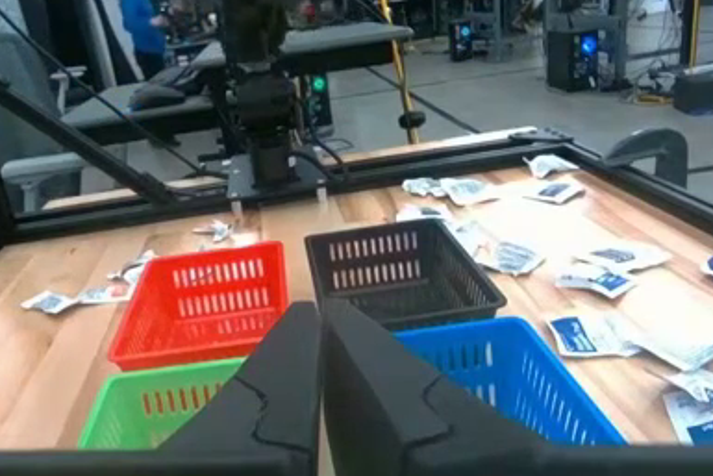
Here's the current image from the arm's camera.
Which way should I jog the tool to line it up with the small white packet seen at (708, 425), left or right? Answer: right
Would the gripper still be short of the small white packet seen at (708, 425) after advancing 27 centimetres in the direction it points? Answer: No.
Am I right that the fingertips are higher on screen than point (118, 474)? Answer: Yes.
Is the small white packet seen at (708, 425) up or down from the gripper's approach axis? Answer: Down.
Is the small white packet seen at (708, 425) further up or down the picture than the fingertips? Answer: Down.
